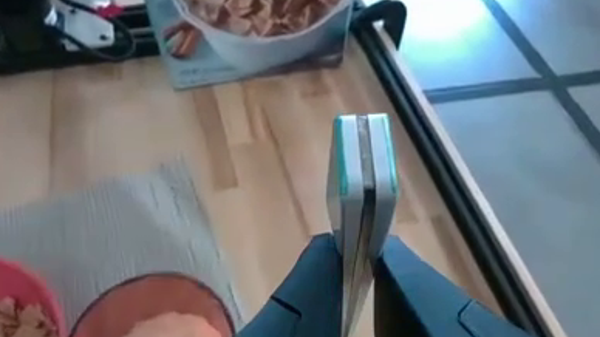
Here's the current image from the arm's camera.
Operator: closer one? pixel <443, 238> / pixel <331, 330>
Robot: Pixel <331, 330>, I think.
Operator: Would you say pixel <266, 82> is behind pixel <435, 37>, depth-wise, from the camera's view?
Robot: No
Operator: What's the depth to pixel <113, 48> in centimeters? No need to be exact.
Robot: It's 56 centimetres away.
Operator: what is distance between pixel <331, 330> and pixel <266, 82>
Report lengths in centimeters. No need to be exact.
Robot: That's roughly 52 centimetres.
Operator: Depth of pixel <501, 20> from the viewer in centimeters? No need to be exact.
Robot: That's 212 centimetres.
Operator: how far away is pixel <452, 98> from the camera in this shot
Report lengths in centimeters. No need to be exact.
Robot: It's 178 centimetres away.
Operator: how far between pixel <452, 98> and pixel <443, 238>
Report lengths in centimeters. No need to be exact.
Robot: Just about 143 centimetres.
